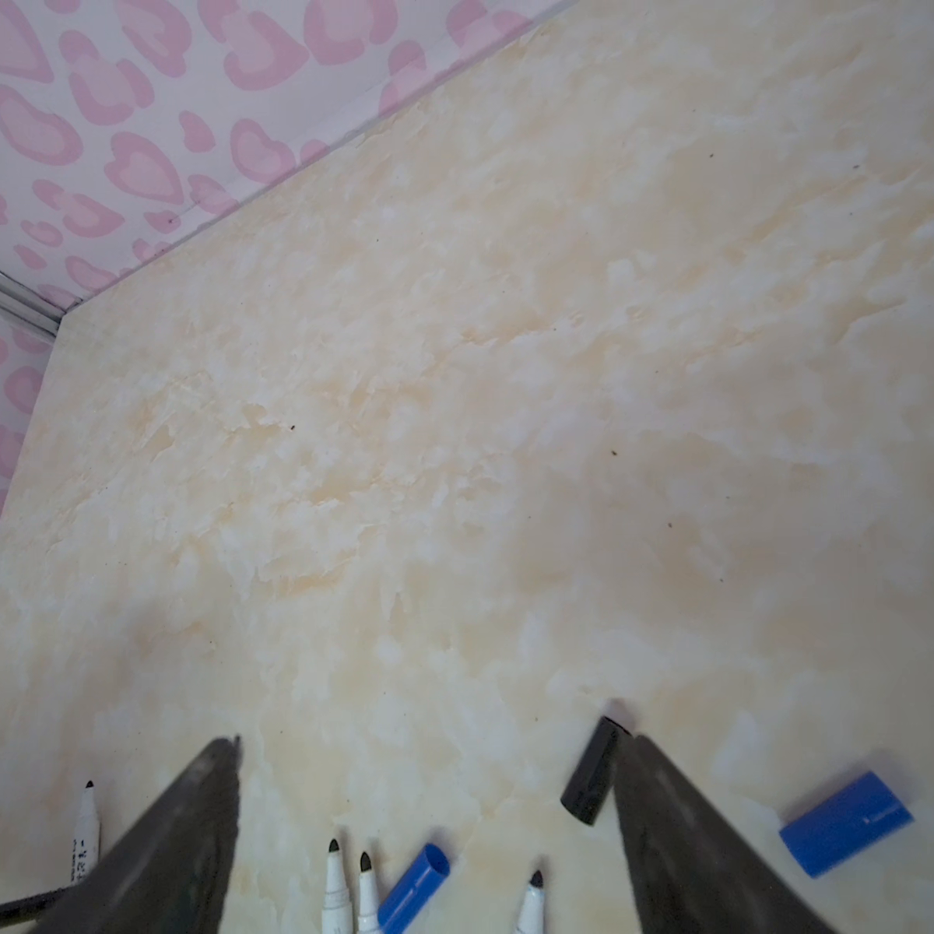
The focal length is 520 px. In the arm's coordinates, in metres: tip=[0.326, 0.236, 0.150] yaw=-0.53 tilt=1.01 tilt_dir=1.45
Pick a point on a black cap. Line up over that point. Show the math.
Black cap: at (587, 789)
Going straight down, the gripper lands at: (610, 740)
Gap right in the image: about -0.008 m
Gap up in the image: about -0.015 m
Image right, in the arm's axes = (cos(yaw), sin(yaw)) = (cos(-0.53), sin(-0.53)) = (0.863, -0.506)
Image up, in the arm's axes = (-sin(yaw), cos(yaw)) = (0.506, 0.863)
Move = gap right * image right + gap up * image up = -0.008 * (0.863, -0.506) + (-0.015) * (0.506, 0.863) = (-0.014, -0.009) m
New position = tip + move = (0.326, 0.236) + (-0.014, -0.009) = (0.312, 0.227) m
Length of the move = sqrt((-0.014)^2 + (-0.009)^2) = 0.017 m
Already lined up (within 0.02 m)? 0.017 < 0.02, so yes
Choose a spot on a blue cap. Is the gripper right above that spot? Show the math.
Blue cap: at (862, 812)
Going straight down, the gripper lands at: (610, 740)
Gap right in the image: about 0.074 m
Gap up in the image: about -0.017 m
Image right, in the arm's axes = (cos(yaw), sin(yaw)) = (cos(-0.53), sin(-0.53)) = (0.863, -0.506)
Image up, in the arm's axes = (-sin(yaw), cos(yaw)) = (0.506, 0.863)
Move = gap right * image right + gap up * image up = 0.074 * (0.863, -0.506) + (-0.017) * (0.506, 0.863) = (0.055, -0.052) m
New position = tip + move = (0.326, 0.236) + (0.055, -0.052) = (0.381, 0.184) m
Length of the move = sqrt(0.055^2 + (-0.052)^2) = 0.076 m
Lined up (within 0.02 m)? 0.076 >= 0.02, so no
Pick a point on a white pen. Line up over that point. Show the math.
White pen: at (89, 831)
Going straight down, the gripper lands at: (610, 740)
Gap right in the image: about -0.333 m
Gap up in the image: about -0.053 m
Image right, in the arm's axes = (cos(yaw), sin(yaw)) = (cos(-0.53), sin(-0.53)) = (0.863, -0.506)
Image up, in the arm's axes = (-sin(yaw), cos(yaw)) = (0.506, 0.863)
Move = gap right * image right + gap up * image up = -0.333 * (0.863, -0.506) + (-0.053) * (0.506, 0.863) = (-0.314, 0.123) m
New position = tip + move = (0.326, 0.236) + (-0.314, 0.123) = (0.012, 0.359) m
Length of the move = sqrt((-0.314)^2 + 0.123^2) = 0.337 m
Already lined up (within 0.02 m)? 0.337 >= 0.02, so no
